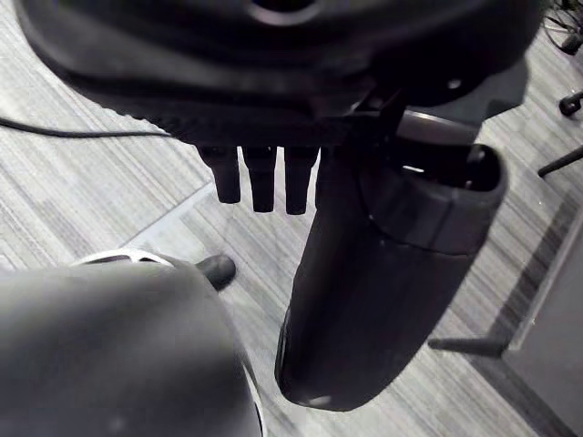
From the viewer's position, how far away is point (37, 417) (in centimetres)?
7.4

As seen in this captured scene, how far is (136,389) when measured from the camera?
102 mm

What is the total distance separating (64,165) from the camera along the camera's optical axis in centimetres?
57.2

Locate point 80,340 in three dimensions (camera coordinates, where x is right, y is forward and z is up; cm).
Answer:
(-8.1, 9.9, -3.9)

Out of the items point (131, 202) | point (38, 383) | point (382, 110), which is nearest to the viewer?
point (382, 110)

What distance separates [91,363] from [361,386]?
0.093m

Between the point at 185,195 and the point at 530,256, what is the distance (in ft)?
2.888

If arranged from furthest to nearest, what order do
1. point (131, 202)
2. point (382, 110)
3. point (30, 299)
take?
point (131, 202), point (30, 299), point (382, 110)

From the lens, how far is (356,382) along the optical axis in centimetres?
6.6

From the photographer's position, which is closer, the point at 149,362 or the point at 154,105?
the point at 154,105

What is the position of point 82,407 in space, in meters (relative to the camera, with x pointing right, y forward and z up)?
(-0.069, 0.084, -0.054)

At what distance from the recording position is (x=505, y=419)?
59.9 centimetres

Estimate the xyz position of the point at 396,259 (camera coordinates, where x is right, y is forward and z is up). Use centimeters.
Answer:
(1.6, 4.8, -0.5)

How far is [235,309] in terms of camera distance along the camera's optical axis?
54.6 cm

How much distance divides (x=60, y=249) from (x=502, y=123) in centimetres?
120.5

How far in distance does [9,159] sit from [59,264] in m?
0.255

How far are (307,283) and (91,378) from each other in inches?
3.44

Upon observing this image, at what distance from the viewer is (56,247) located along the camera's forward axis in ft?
1.736

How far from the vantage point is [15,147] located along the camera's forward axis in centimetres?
56.4

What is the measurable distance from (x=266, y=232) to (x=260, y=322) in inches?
7.35

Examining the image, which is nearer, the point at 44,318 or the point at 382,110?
the point at 382,110

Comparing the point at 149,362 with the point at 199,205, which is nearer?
the point at 149,362

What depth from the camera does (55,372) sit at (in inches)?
3.40
